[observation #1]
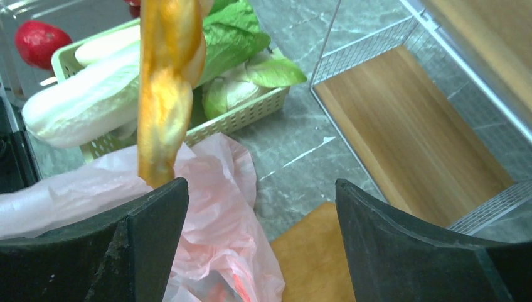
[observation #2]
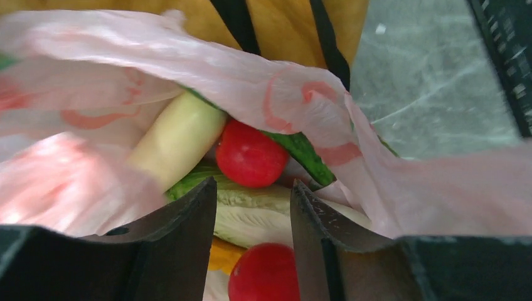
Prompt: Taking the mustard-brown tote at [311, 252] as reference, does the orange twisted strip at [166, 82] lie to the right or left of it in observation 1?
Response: left

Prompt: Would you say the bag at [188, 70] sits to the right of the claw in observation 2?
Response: no

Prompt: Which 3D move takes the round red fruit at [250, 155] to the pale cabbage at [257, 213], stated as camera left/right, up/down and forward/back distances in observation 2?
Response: 0.006 m right; 0.061 m down; 0.011 m forward

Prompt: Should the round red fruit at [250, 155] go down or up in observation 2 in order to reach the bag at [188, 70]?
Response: up

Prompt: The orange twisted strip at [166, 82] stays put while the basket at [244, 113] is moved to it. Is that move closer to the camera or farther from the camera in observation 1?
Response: closer

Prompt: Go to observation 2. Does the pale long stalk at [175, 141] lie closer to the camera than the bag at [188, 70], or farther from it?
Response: farther

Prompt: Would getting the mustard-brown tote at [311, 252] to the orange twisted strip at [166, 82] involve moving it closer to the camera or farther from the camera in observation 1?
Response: closer

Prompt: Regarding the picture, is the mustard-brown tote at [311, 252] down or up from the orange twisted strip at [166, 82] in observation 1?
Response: down

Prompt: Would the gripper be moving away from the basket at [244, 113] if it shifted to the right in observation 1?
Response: yes

